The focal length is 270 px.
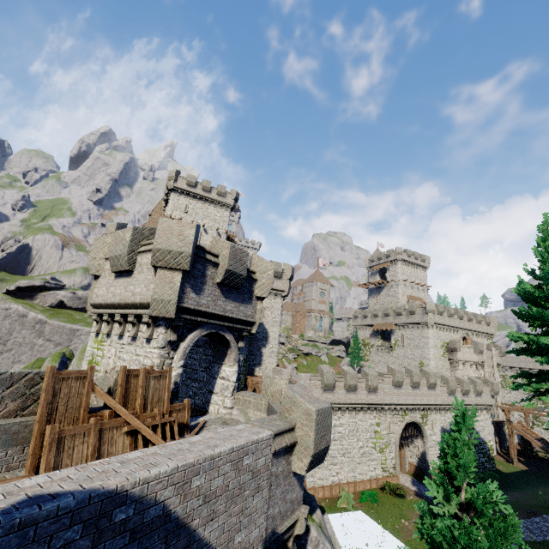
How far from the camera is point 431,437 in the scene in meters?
33.6

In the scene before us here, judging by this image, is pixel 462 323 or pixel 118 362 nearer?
pixel 118 362

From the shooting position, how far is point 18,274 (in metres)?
73.8

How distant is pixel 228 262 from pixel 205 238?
34640mm

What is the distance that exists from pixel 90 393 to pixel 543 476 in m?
56.3

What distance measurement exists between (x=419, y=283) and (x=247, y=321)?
6260cm

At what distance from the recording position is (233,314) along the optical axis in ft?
41.2

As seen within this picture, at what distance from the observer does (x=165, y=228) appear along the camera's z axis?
1007 centimetres

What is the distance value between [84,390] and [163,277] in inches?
163

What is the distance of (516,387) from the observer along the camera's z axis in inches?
555

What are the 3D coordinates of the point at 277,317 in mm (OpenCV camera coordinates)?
(374, 5400, 34219)

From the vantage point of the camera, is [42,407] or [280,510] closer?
[42,407]

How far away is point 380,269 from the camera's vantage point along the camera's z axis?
70.1 metres

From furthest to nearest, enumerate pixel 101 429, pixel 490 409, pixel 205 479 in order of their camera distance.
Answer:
pixel 490 409 > pixel 101 429 > pixel 205 479

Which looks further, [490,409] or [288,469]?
[490,409]

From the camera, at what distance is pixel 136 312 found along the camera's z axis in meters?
10.4

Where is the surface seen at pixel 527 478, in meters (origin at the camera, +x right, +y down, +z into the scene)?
(33.21, 26.70, 35.97)

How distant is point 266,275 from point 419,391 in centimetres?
3016

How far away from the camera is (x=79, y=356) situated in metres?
26.8

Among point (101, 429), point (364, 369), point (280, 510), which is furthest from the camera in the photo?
point (364, 369)

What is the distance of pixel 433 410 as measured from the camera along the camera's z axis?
114 ft

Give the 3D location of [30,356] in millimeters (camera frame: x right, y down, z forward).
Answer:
(-45759, 15360, 51469)

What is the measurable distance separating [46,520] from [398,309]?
192 feet
